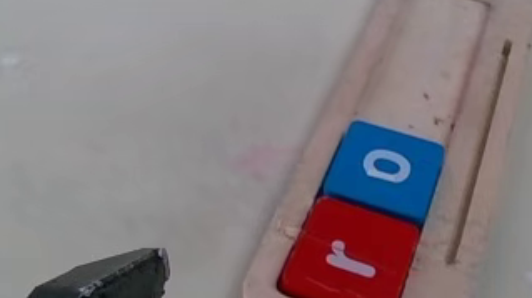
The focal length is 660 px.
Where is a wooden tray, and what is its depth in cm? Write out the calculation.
Location: (467, 170)
Edges: (311, 132), (497, 195)
Apparent size = sqrt((497 - 311)^2 + (195 - 132)^2) = 196 px
Actual size ≈ 6.0 cm
Depth = focal length * actual size / apparent size = 660 * 6.0 / 196 = 20.2 cm
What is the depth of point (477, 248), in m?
0.19
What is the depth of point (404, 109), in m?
0.22
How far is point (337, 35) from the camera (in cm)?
23.6
